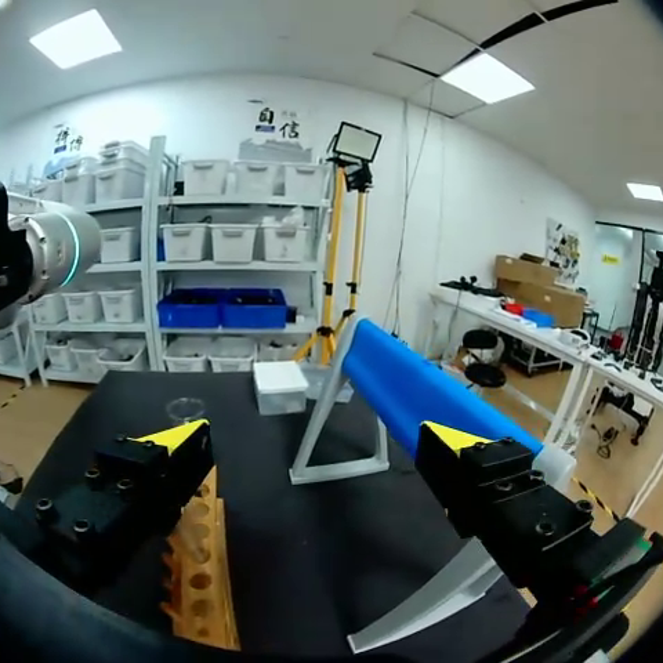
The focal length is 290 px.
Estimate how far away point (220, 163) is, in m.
1.52
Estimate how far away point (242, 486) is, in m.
0.39
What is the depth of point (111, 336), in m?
1.91
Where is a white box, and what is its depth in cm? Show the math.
Pixel: (281, 386)
Endpoints: (256, 390), (307, 385)
Size in the image = sqrt((307 - 256)^2 + (390 - 385)^2) = 51 px
Real size: about 10.5 cm
Distance from the camera = focal length * real size / size in the image = 290 * 10.5 / 51 = 59.7 cm
